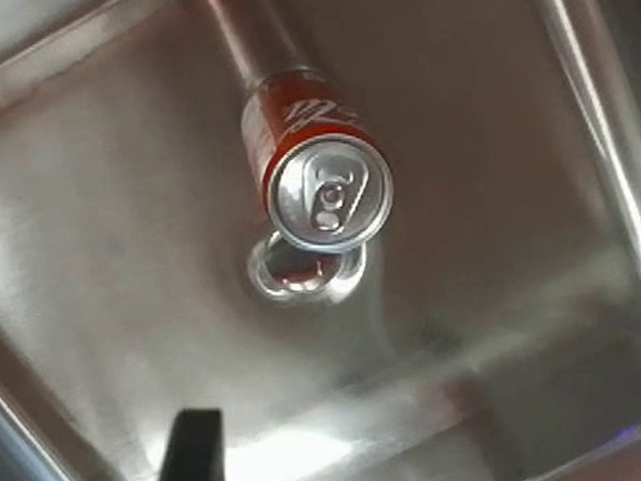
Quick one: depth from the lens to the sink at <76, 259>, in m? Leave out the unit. 0.528
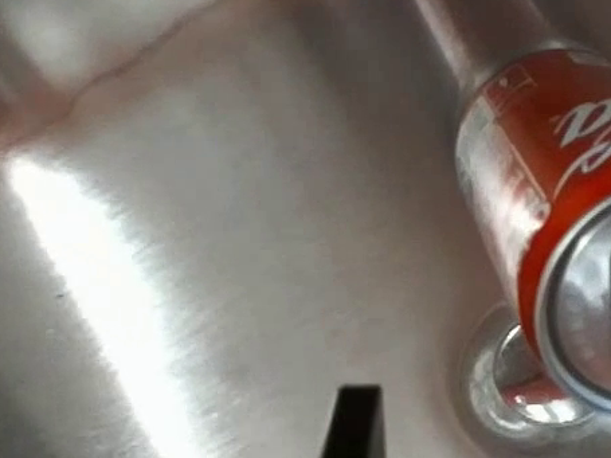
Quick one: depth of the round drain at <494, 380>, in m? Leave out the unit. 0.299
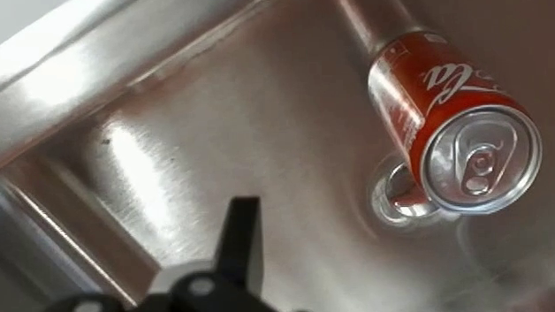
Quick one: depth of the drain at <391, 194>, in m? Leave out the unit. 0.392
